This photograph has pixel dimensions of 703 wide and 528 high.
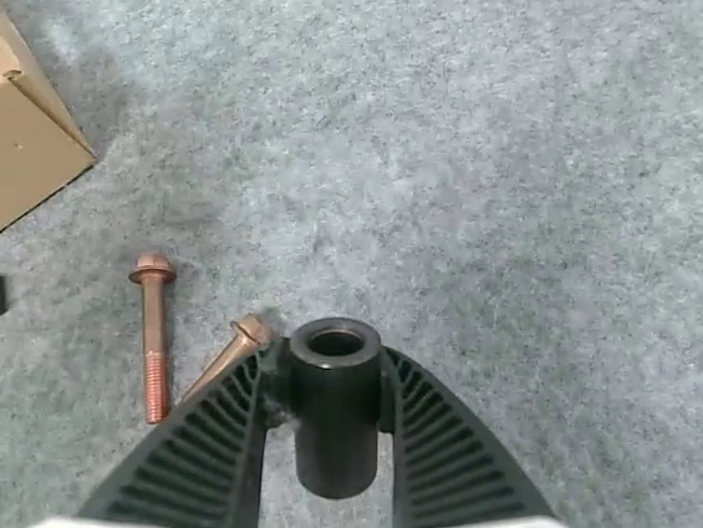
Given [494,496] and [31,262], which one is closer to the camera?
[494,496]

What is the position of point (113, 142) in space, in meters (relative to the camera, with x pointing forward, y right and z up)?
(0.306, -0.129, 0.066)

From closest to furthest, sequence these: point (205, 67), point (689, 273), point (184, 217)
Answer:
point (689, 273)
point (184, 217)
point (205, 67)

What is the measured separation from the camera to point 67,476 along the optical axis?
237mm

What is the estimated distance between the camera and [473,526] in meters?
0.079

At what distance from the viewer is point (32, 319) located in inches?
10.61

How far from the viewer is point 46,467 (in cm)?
24.0

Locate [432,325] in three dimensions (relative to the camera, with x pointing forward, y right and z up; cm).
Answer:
(23.4, 3.3, -2.5)

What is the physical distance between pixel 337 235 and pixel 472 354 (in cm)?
8.0

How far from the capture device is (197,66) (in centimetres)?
31.8

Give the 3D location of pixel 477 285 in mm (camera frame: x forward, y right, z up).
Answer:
(237, 53, -9)

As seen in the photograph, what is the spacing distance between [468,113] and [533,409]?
139mm

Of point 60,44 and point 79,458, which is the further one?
point 60,44

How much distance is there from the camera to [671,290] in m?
0.221

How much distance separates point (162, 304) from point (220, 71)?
13.9 cm

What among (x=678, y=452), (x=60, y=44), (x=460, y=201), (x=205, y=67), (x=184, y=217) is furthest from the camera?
(x=60, y=44)

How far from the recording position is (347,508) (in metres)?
0.213

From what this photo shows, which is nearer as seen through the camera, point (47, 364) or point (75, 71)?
point (47, 364)

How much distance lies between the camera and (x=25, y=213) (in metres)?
0.294

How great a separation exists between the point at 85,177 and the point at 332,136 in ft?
0.440

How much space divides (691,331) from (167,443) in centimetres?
19.8

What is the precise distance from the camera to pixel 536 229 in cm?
24.2

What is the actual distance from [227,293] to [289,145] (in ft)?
0.268
